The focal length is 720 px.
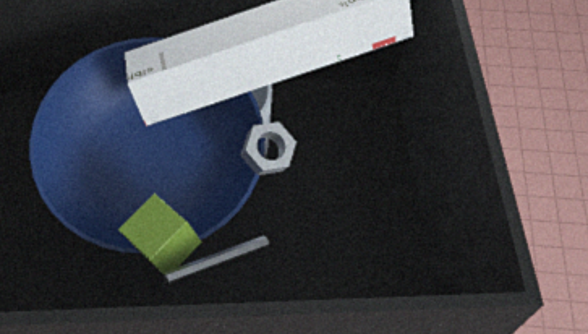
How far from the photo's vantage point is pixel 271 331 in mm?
431

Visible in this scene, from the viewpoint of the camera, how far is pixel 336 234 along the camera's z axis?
62.1 cm

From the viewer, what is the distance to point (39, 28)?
1.979ft

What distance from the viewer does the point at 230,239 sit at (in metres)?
0.611

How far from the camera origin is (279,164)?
50.2 centimetres

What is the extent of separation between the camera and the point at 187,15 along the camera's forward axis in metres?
0.609

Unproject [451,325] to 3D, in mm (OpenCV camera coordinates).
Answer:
(93, 95, 443)

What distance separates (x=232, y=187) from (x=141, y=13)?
0.181 meters

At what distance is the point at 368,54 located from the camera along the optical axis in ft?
2.226

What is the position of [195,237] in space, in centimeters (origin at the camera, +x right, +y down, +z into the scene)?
(-6.5, 4.6, 46.9)

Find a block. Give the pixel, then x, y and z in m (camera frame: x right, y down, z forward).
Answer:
[161, 234], at (-0.085, 0.043, 0.450)

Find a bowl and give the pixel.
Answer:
[135,159]

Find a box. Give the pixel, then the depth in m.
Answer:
(269, 44), 0.496 m

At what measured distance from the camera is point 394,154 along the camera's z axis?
0.666 m

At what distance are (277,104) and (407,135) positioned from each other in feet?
0.403
